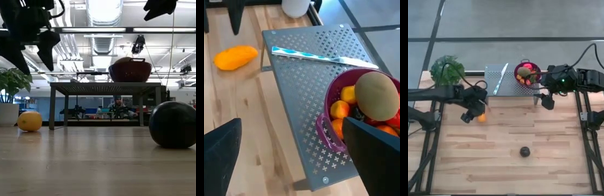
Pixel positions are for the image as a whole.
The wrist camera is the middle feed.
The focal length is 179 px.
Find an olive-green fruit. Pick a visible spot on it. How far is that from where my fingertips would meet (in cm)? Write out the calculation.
Where the fingertips would meet: pixel (296, 127), depth ≈ 10.9 cm
Olive-green fruit: pixel (377, 96), depth ≈ 22.1 cm
Ahead = object depth - fingertip depth = 22.1 - 10.9 = 11.2 cm
Right of the fingertips ≈ 11.3 cm
Down from the fingertips ≈ -2.0 cm
Straight-line distance = √(ahead² + right² + down²) = √(11.2² + 11.3² + (-2.0)²) = 16.0 cm
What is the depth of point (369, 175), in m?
0.081
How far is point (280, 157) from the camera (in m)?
0.397
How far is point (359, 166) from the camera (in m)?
0.090
